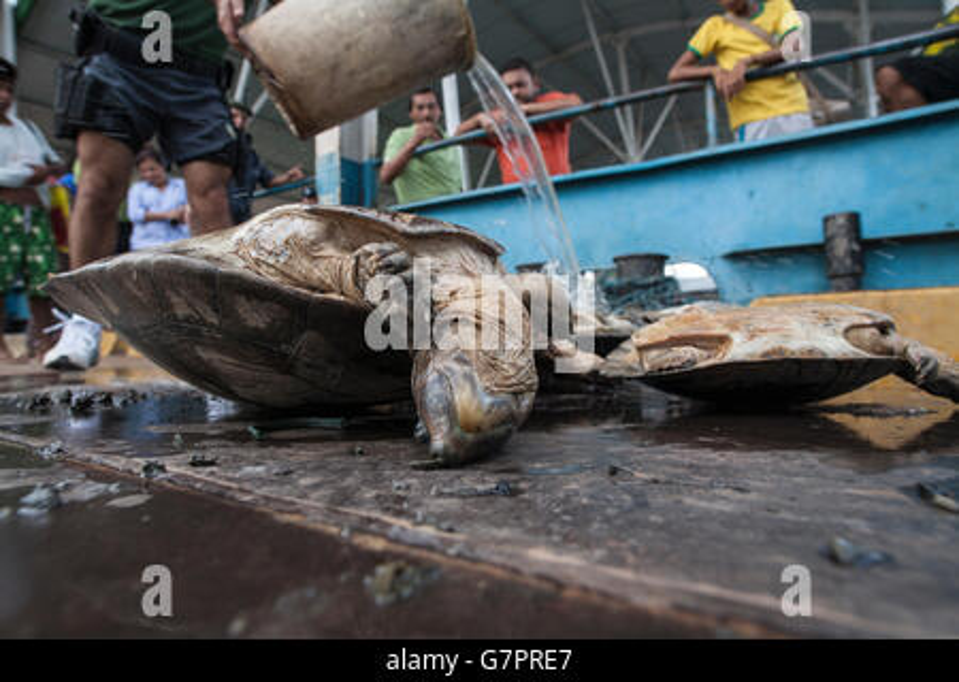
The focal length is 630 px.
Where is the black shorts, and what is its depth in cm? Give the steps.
Position in the image: (160, 109)
Endpoints: (84, 77), (235, 137)
Span in the image = √((235 − 84)² + (137 − 77)²) = 162 px
Physical span ≈ 37.1 cm
Distance from the camera = focal length × physical span / span in the image = 630 × 37.1 / 162 = 144.3 cm
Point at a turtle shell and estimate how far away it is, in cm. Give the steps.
Position in the image: (261, 310)
Endpoints: (64, 305), (495, 263)
Span in the image = √((495 − 64)² + (305 − 263)²) = 433 px
Physical span ≈ 55.8 cm
Distance from the camera = focal length × physical span / span in the image = 630 × 55.8 / 433 = 81.2 cm
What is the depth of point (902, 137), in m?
1.602
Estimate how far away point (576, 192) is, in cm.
212.7
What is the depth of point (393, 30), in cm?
112.4
